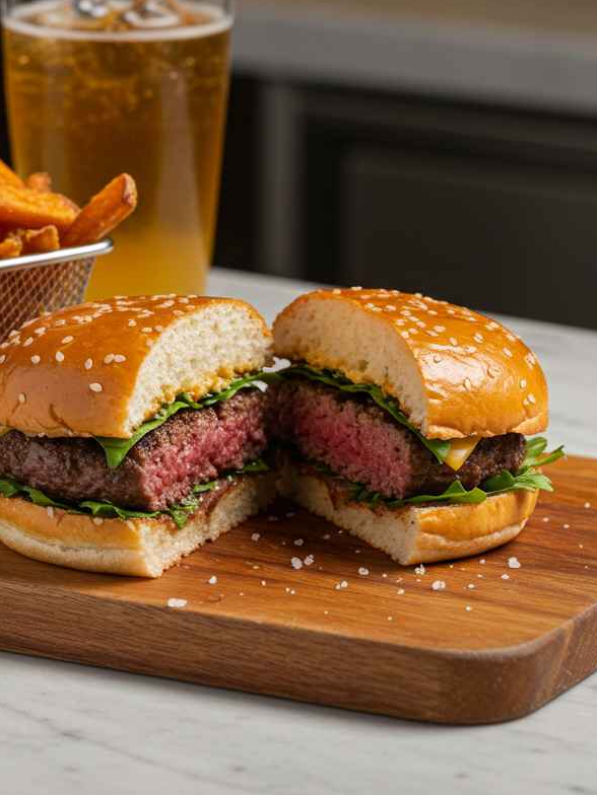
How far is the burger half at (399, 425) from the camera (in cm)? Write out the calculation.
Opposite edges: (273, 425), (548, 425)
Physical size ~ 7.4 cm
Size in the image = 548 - 273 = 275 px
Focal length ~ 4410 px
Depth = focal length * physical size / size in the image = 4410 * 7.4 / 275 = 118.7 cm
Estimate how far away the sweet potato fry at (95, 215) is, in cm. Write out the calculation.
Opposite edges: (65, 246), (135, 181)
Physical size ~ 2.7 cm
Size in the image = sqrt((135 - 65)**2 + (246 - 181)**2) = 96 px
Depth = focal length * physical size / size in the image = 4410 * 2.7 / 96 = 124.0 cm
